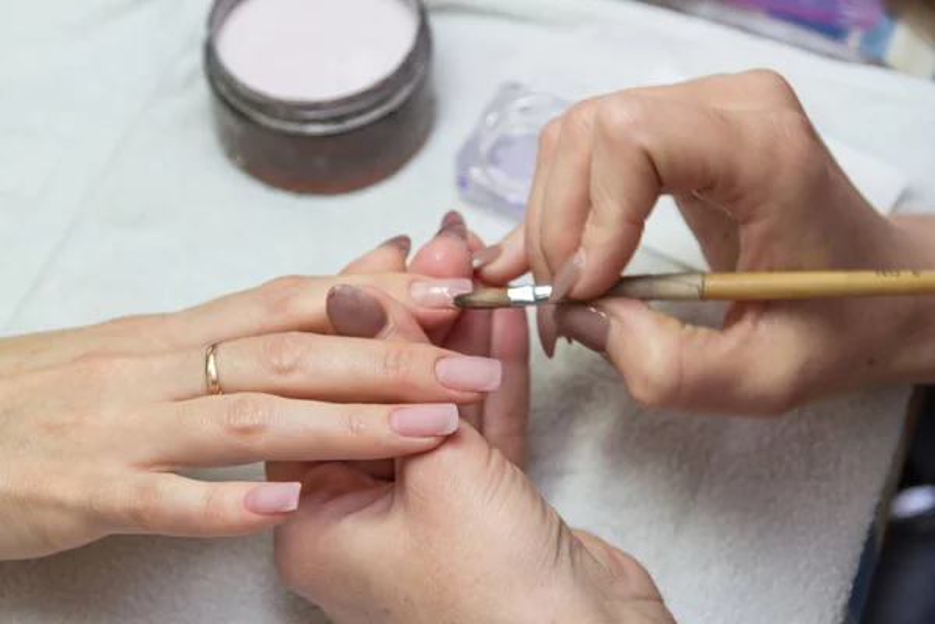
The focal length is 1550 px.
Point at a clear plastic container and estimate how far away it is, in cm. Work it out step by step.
Position in the image: (505, 148)
Edges: (480, 205), (532, 89)
Size in pixels = √((532 − 480)² + (205 − 89)²) = 127 px
Real size ≈ 3.3 cm
Depth = focal length × real size / size in pixels = 1550 × 3.3 / 127 = 40.3 cm
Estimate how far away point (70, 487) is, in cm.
31.2
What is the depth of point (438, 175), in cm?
40.3
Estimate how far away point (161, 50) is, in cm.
42.2
